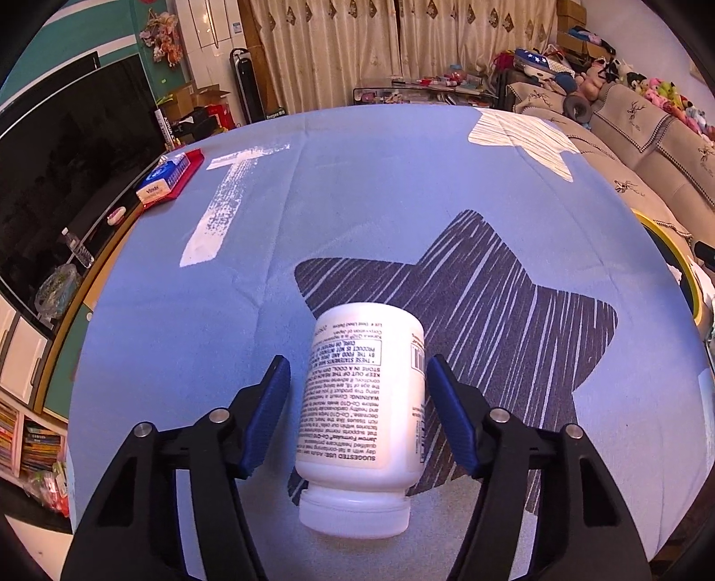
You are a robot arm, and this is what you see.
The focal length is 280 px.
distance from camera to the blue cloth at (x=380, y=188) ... 0.21 m
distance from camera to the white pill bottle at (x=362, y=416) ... 0.08 m
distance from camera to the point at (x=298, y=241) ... 0.18 m
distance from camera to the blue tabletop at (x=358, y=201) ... 0.20 m
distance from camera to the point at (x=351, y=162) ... 0.24 m
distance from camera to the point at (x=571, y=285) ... 0.14 m
